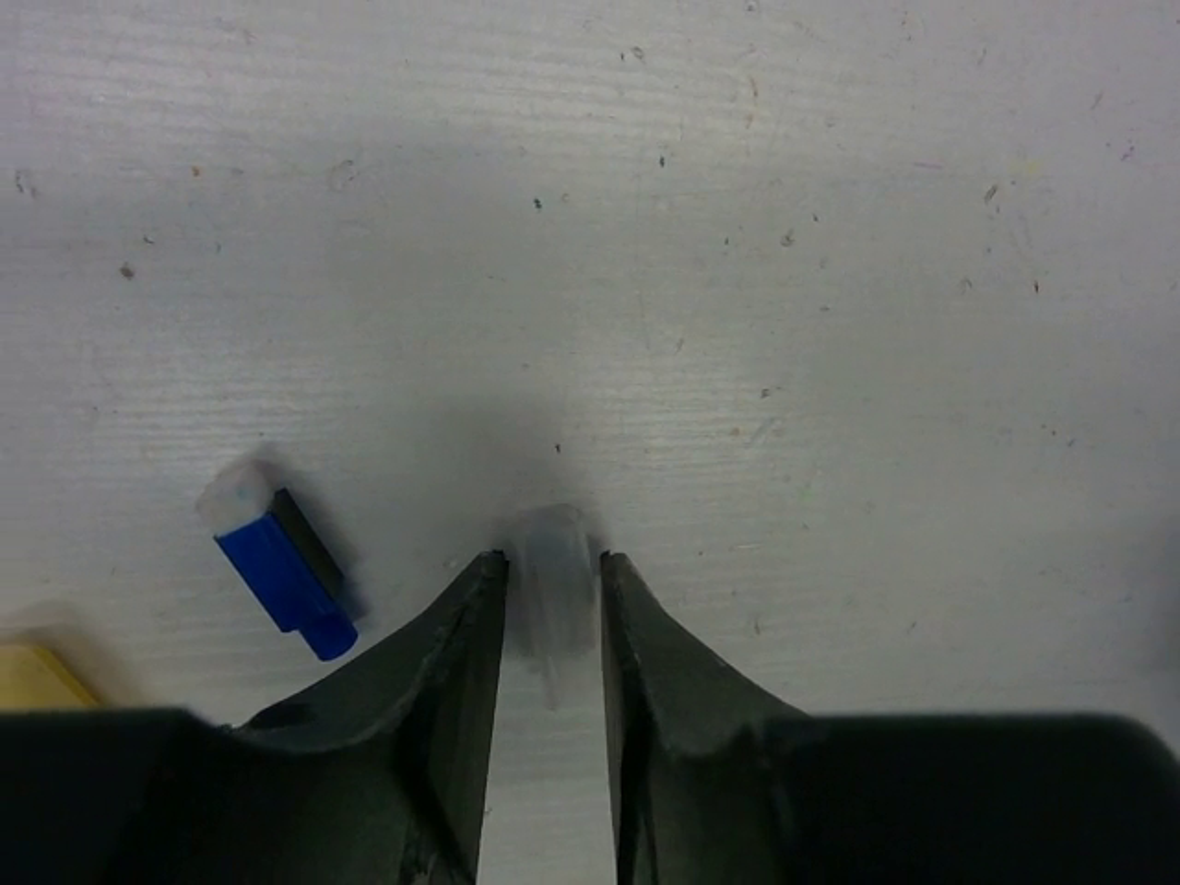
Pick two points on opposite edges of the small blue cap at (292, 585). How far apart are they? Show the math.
True size ≈ 1.1 cm
Edges: (264, 606), (313, 571)
Size in pixels = sqrt((313 - 264)^2 + (606 - 571)^2) = 60 px
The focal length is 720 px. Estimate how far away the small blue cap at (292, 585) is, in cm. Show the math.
Distance from the camera = focal length * true size / size in pixels = 720 * 1.1 / 60 = 13.2 cm
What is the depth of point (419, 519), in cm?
14.4
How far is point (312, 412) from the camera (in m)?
0.13
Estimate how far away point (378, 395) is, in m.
0.14
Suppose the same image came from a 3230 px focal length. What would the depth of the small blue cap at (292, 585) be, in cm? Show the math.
Distance from the camera = focal length * true size / size in pixels = 3230 * 1.1 / 60 = 59.2 cm
